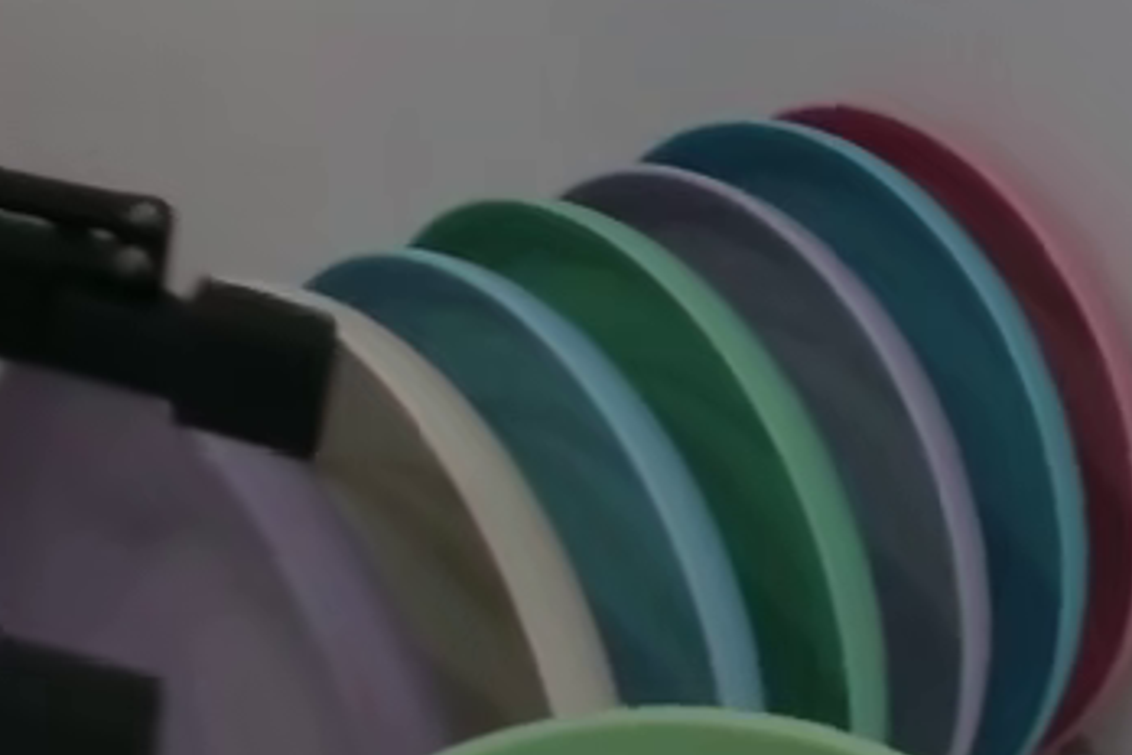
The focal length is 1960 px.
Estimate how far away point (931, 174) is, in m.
0.50
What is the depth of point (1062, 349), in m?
0.49
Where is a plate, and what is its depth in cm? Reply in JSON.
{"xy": [805, 304], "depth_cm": 45.5}
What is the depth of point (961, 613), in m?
0.44
